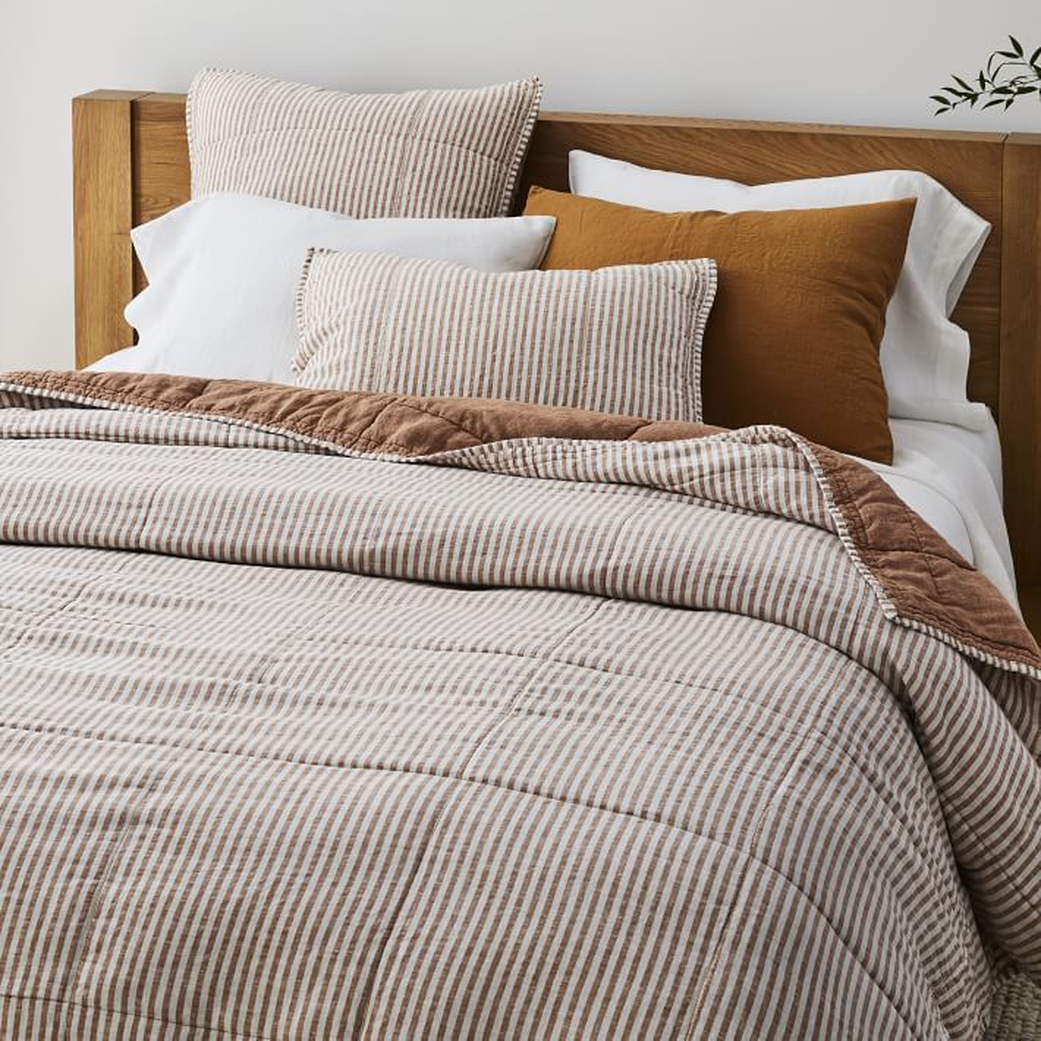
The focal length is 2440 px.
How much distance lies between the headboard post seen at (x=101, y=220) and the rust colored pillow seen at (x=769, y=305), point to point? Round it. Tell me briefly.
Just about 1.4 metres.
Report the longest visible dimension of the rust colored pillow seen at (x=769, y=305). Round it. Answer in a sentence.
My estimate is 0.6 metres.
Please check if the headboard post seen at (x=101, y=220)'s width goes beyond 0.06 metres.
yep
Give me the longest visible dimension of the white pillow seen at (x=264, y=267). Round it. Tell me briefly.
Roughly 0.7 metres.
